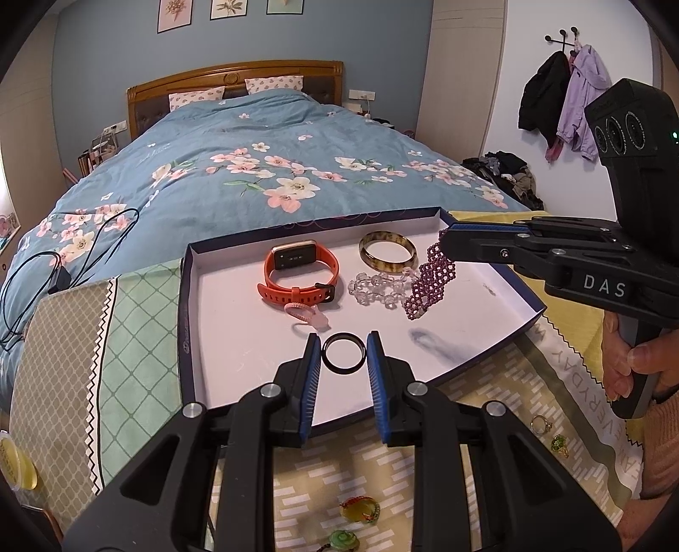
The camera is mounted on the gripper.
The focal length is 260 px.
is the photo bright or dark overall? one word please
bright

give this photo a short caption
sorting jewelry in a bedroom

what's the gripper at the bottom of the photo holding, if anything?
it's holding a thin black ring between its two jaws.

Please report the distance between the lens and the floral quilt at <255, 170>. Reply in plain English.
55.9 centimeters or so.

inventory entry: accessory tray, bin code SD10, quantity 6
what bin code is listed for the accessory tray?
bin code SD10

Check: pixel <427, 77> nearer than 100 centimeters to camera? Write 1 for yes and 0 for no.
0

